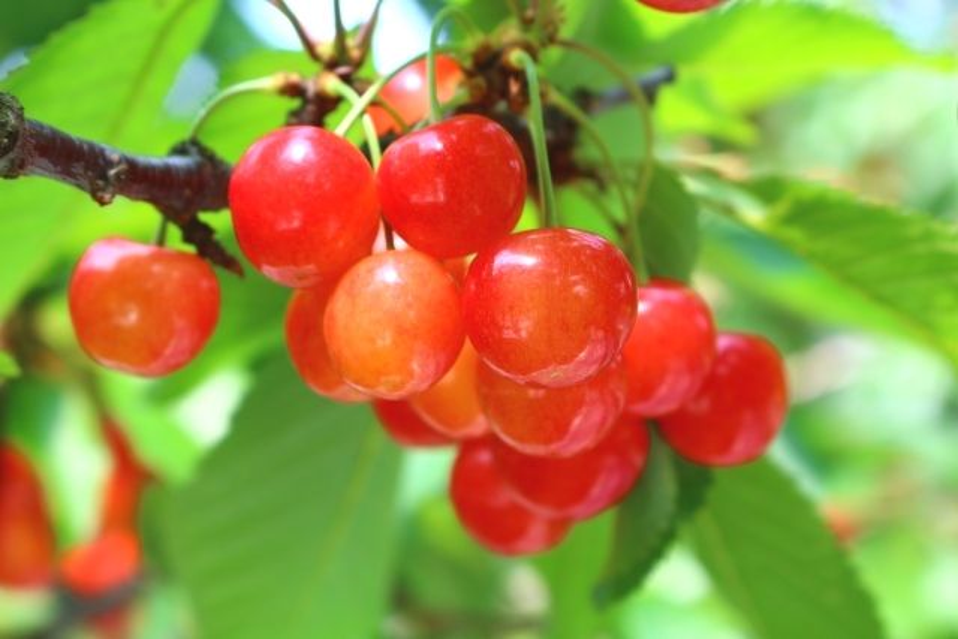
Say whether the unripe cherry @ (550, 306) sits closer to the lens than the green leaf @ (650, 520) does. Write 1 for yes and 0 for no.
1

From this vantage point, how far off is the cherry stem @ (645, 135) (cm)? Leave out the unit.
27.3

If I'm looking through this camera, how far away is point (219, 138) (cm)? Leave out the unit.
29.3

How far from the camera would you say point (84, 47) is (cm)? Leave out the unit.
26.5

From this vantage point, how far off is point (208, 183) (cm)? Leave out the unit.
24.4

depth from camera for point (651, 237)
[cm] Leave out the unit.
27.8

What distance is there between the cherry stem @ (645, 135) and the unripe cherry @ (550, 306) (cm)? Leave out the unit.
7.4

